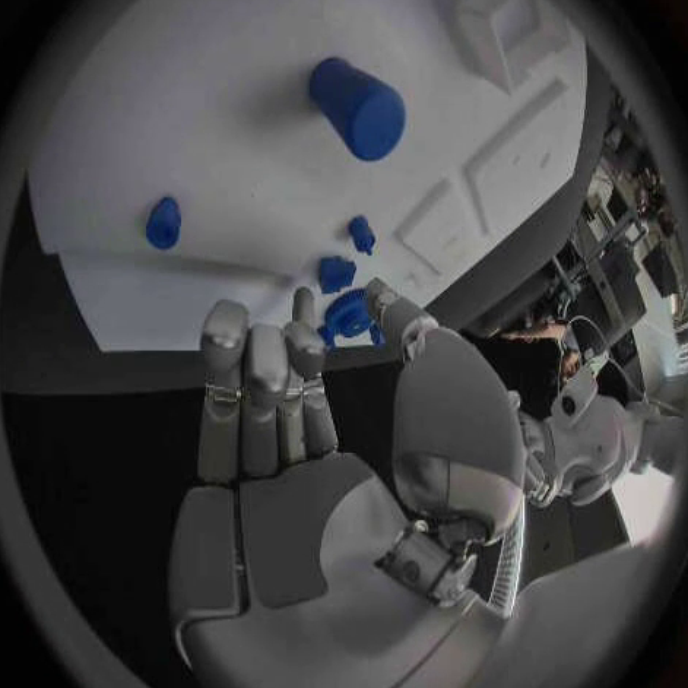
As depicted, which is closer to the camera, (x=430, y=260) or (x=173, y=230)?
(x=173, y=230)

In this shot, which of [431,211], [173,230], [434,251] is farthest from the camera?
[434,251]

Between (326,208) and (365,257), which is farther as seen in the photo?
(365,257)

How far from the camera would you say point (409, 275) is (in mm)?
198

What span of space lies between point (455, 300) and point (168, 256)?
411 mm

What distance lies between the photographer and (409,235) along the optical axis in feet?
0.446

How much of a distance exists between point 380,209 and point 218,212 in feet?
0.313

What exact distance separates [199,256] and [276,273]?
57mm

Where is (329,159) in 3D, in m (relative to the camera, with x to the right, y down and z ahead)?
(-0.006, -0.067, 0.074)

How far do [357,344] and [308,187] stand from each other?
0.242m

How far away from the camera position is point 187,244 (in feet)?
0.235

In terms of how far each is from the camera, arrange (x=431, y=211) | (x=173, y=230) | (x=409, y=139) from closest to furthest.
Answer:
(x=173, y=230)
(x=409, y=139)
(x=431, y=211)

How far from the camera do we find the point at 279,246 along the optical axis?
4.11 inches

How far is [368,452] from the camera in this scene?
0.785m

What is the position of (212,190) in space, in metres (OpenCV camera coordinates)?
(-0.054, -0.051, 0.061)

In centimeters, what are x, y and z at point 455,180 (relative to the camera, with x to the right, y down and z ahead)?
(7.9, -9.3, 10.9)

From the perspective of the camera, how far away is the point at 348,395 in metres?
0.835

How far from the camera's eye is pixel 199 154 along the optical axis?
0.153 ft

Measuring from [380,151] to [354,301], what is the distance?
14.0 cm

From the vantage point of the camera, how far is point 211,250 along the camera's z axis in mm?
81

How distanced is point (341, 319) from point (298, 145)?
141mm

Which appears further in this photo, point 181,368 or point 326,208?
point 181,368

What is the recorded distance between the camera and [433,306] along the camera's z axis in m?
0.322
